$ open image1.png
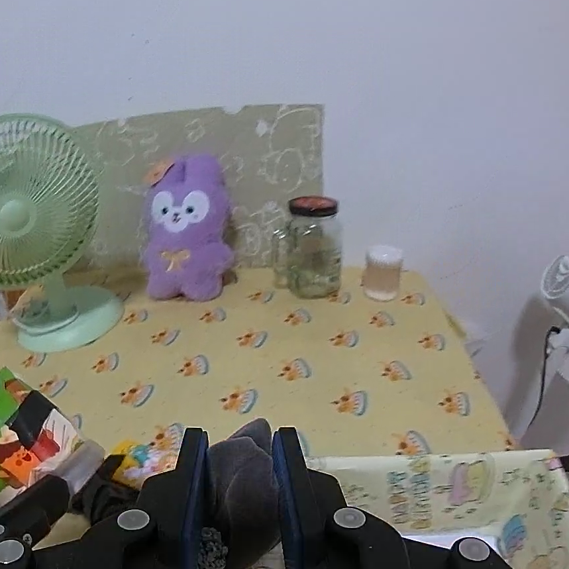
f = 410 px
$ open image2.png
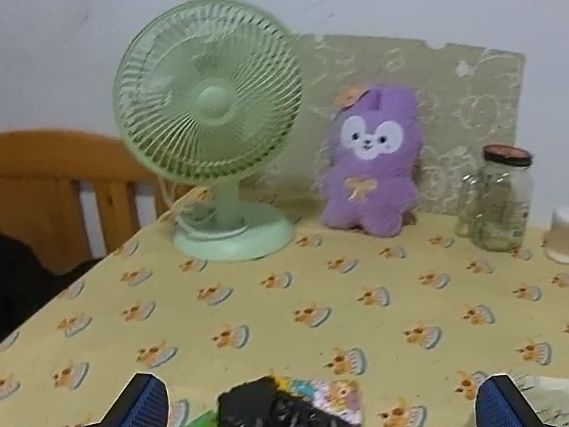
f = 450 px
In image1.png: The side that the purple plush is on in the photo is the left.
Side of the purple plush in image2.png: right.
